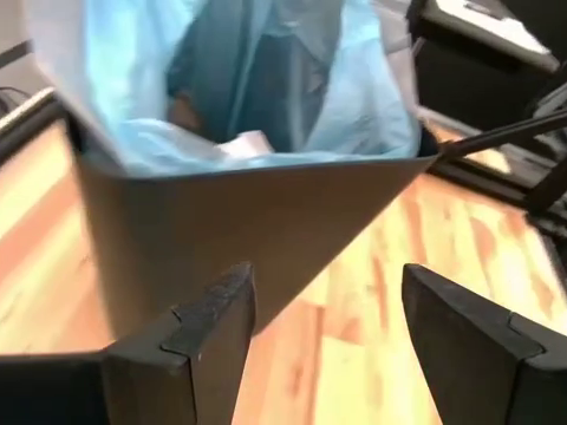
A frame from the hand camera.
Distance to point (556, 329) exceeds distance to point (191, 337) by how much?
41.7 cm

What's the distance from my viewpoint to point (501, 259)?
54.7 cm

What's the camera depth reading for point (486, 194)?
65.6 cm

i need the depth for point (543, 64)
84.8 cm

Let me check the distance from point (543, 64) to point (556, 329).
66.0 cm

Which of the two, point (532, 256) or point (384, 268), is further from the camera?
Point (532, 256)

